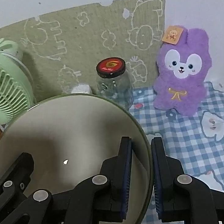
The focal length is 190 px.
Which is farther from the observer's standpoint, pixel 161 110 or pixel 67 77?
pixel 67 77

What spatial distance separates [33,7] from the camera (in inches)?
15.24

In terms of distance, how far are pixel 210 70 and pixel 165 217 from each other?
21.72 inches

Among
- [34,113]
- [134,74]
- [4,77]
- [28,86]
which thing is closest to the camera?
[34,113]

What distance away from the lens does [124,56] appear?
49.1 centimetres

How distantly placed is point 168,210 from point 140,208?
0.03m

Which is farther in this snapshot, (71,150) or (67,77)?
(67,77)

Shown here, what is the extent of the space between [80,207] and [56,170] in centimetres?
10.1

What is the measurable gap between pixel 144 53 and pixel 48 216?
18.66 inches

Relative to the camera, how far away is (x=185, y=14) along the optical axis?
395 mm

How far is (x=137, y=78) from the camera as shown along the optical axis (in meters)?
0.54

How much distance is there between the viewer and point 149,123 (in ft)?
1.56

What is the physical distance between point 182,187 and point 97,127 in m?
0.09

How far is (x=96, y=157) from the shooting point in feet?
0.50

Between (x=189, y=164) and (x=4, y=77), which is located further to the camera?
(x=189, y=164)

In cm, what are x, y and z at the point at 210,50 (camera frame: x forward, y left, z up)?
(46.2, -27.4, 17.2)

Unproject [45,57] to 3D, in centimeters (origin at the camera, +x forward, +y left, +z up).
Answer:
(49.4, 19.1, 14.6)

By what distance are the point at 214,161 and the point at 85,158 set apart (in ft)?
1.09

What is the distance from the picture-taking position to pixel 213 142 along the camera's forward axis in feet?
1.31

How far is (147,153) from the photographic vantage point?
10.5 cm

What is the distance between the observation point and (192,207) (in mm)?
60

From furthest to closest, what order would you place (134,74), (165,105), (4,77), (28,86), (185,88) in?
1. (134,74)
2. (165,105)
3. (185,88)
4. (28,86)
5. (4,77)

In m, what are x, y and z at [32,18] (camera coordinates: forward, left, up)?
(0.409, 0.210, 0.226)
